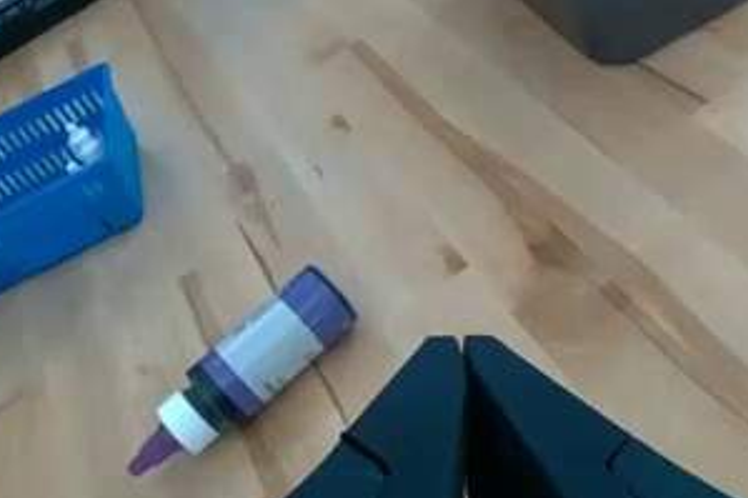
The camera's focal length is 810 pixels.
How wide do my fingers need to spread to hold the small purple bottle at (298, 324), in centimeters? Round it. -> 3
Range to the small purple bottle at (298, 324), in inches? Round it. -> 14
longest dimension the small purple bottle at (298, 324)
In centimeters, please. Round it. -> 12
